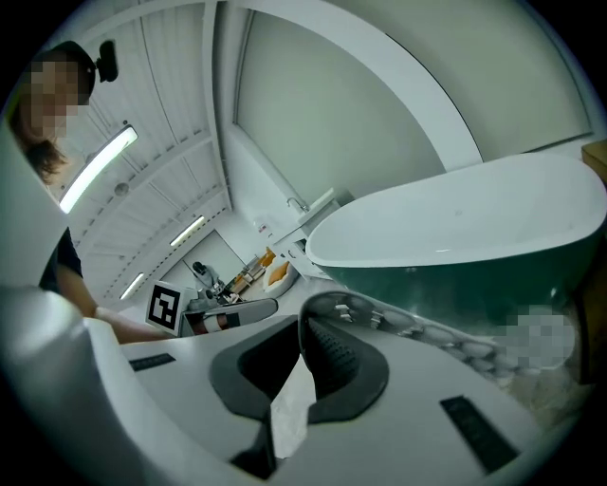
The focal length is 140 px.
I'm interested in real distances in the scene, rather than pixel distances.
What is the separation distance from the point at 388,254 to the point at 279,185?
1.532 m

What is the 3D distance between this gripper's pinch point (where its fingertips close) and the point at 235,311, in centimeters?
11.9

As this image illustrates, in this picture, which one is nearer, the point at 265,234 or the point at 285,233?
the point at 285,233

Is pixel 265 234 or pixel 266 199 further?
pixel 265 234

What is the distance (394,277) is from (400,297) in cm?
12.5

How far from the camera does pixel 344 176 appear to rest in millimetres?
1154

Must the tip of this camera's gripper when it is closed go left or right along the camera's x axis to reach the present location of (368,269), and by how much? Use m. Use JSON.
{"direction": "right", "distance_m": 0.199}

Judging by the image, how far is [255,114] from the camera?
4.130ft

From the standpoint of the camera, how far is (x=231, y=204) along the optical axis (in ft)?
14.823

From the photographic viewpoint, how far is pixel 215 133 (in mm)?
1643

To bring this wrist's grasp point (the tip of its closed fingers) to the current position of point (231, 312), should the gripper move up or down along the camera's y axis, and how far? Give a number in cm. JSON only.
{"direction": "down", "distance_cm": 4.1}

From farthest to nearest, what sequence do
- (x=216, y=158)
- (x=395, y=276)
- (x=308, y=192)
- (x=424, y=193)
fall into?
1. (x=216, y=158)
2. (x=308, y=192)
3. (x=424, y=193)
4. (x=395, y=276)

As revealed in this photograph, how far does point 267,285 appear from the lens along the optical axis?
2.519 metres

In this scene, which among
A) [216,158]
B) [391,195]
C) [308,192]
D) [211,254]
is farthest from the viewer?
[211,254]

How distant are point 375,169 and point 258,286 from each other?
406.6cm

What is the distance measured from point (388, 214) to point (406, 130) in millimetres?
522

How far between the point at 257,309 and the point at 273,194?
1995mm

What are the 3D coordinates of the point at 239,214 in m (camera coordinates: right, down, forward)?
(-2.213, -1.051, 4.605)

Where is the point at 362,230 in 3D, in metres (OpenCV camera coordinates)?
(0.382, -0.095, 0.895)

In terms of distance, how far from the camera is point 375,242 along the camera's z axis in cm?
84.9

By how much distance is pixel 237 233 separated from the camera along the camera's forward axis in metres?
5.040

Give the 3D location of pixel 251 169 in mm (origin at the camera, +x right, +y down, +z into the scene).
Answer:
(-773, -1111, 1905)

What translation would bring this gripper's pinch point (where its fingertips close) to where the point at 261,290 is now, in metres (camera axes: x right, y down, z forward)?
(-1.058, 1.095, 3.285)

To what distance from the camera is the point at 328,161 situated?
1159 millimetres

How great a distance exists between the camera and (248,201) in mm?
2997

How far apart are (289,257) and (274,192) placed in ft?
3.047

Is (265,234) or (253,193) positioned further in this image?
(265,234)
